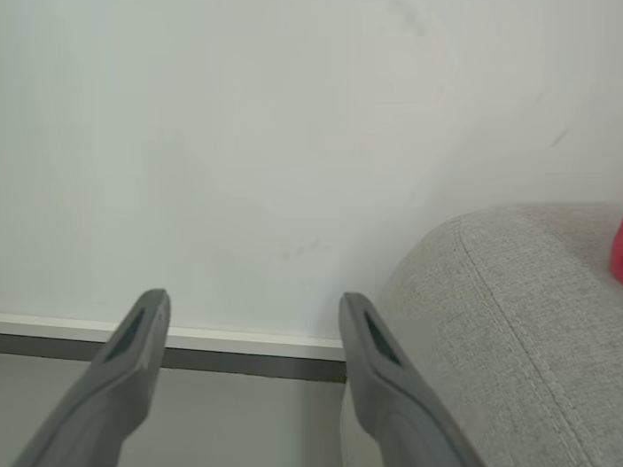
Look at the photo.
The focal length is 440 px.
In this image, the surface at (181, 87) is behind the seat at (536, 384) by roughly 21 cm.
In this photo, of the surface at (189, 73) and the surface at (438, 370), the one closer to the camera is the surface at (438, 370).
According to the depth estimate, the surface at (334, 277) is 50 cm from the camera.
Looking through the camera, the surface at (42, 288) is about 49 cm away.
